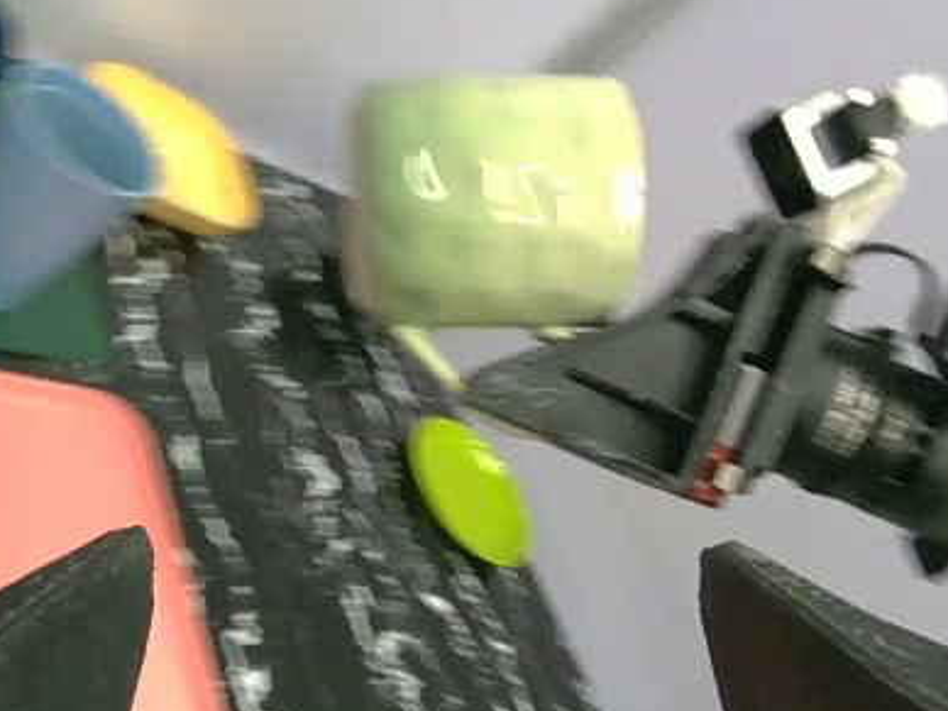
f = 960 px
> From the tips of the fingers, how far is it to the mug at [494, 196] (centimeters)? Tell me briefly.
17.4 cm from the fingertips.
